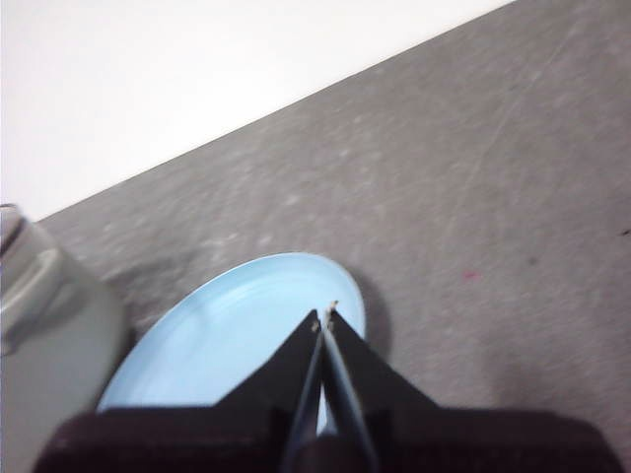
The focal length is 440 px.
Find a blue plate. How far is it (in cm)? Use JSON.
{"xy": [227, 329], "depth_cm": 35.5}
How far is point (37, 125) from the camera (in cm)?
83.1
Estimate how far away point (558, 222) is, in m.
0.286
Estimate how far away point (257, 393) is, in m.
0.082
